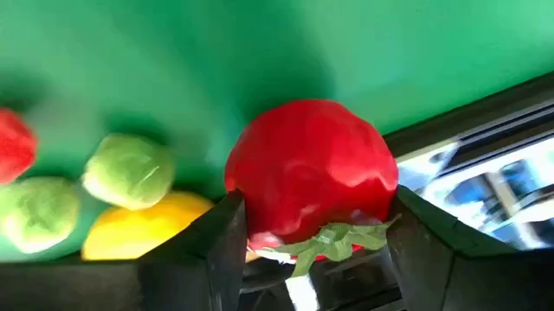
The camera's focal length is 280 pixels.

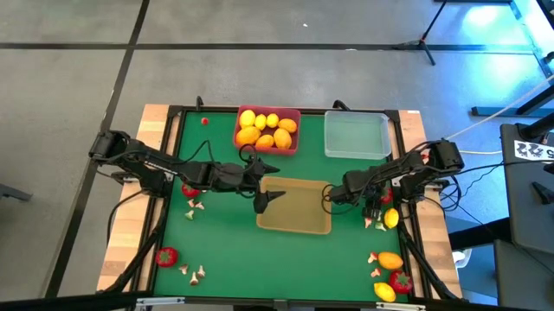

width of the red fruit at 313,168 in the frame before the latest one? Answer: around 2.5 inches
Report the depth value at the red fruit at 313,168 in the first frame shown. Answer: around 3.4 inches
